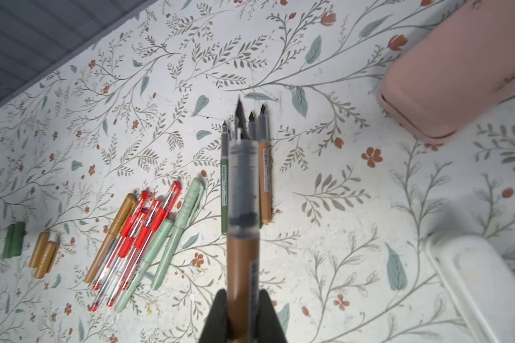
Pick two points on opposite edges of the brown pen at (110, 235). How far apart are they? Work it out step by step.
Actual size ≈ 14.0 cm
Edges: (85, 282), (133, 195)
Apparent size = √((133 - 85)² + (282 - 195)²) = 99 px
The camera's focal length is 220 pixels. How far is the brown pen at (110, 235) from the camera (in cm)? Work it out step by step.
Depth = focal length · actual size / apparent size = 220 · 14.0 / 99 = 31.1 cm
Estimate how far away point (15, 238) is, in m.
0.396
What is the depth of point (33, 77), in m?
0.522
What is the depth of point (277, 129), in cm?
23.9
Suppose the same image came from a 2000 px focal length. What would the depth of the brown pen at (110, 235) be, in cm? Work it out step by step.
Depth = focal length · actual size / apparent size = 2000 · 14.0 / 99 = 282.8 cm
